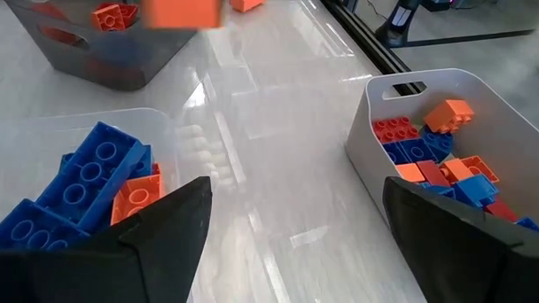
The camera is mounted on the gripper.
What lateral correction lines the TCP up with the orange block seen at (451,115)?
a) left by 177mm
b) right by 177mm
b) right by 177mm
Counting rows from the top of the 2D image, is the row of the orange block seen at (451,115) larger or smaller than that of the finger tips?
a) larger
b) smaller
b) smaller
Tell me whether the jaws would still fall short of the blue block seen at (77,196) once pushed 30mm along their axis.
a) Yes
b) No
a) Yes
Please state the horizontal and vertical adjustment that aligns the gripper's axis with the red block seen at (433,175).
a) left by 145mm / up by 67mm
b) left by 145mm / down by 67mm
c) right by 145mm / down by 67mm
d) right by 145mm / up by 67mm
c) right by 145mm / down by 67mm
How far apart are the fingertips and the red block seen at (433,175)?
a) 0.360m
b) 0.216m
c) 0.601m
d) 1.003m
b) 0.216m
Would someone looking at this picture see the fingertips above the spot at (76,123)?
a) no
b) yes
a) no
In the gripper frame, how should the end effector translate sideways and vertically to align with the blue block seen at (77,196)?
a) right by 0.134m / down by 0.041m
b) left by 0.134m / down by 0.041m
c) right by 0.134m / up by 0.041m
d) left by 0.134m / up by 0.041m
b) left by 0.134m / down by 0.041m
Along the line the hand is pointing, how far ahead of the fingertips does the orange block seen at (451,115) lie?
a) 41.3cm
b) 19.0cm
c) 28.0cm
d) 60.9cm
b) 19.0cm
